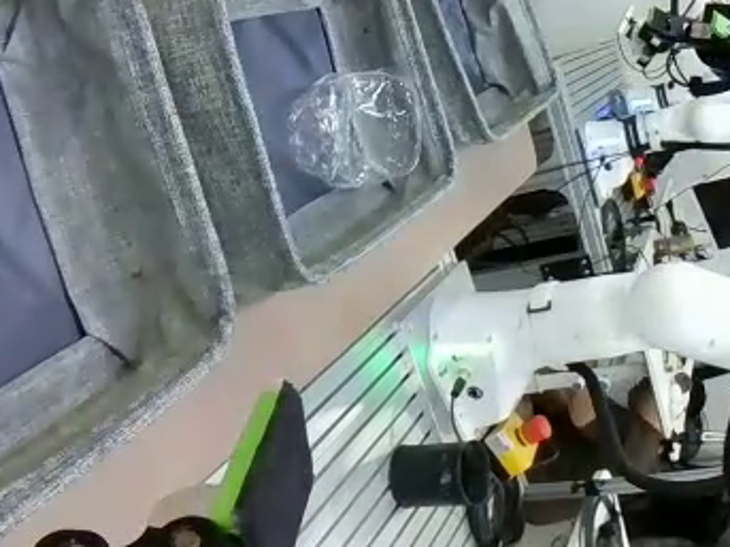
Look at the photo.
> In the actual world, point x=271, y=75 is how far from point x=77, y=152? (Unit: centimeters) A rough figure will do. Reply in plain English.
The direct distance between point x=271, y=75 and point x=77, y=152 works out to 22 cm.
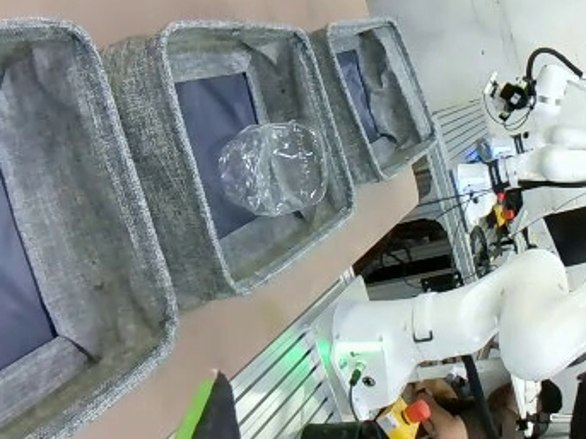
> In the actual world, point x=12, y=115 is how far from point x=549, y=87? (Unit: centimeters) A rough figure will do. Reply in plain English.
The direct distance between point x=12, y=115 and point x=549, y=87 works out to 181 cm.
